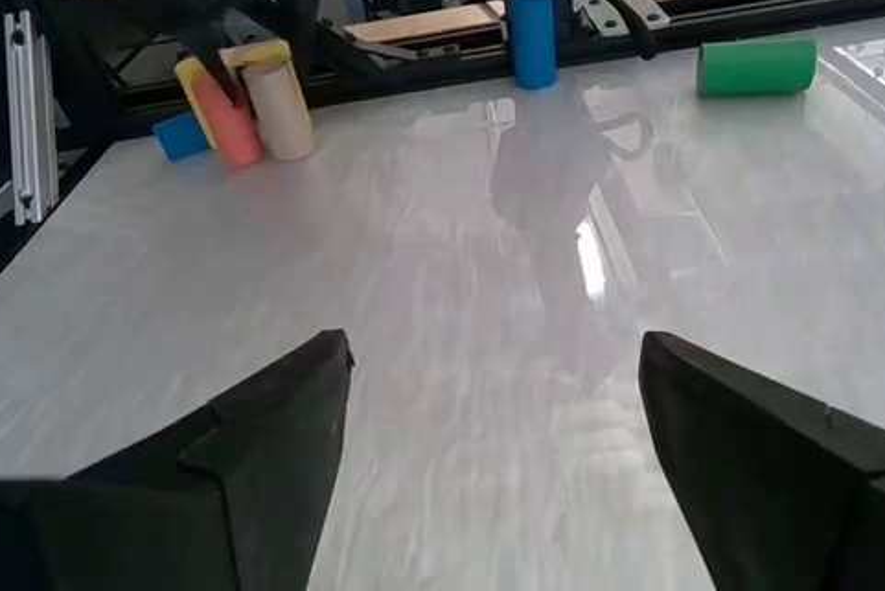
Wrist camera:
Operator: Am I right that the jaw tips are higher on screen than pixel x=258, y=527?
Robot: Yes.
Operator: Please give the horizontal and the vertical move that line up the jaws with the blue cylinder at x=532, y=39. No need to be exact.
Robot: Right: 5 cm, up: 5 cm.
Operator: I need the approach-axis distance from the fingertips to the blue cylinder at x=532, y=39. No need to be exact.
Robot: Around 34 cm.
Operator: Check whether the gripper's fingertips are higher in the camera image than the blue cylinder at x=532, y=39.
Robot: No.
